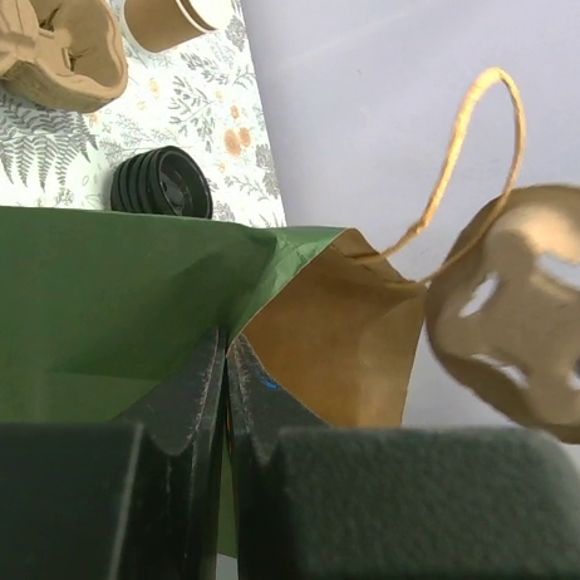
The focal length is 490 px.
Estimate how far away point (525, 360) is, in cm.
19.4
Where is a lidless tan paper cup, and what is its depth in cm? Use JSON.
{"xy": [171, 8], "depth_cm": 50.6}
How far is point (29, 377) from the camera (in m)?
0.18
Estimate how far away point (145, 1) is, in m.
0.52
